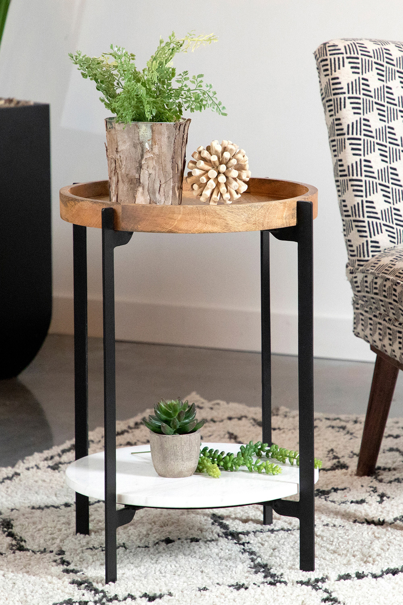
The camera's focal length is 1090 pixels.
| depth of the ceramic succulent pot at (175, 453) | 6.5 ft. |
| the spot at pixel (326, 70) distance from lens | 7.7 ft. |
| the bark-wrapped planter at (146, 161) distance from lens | 6.2 ft. |
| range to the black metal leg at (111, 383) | 6.2 ft. |
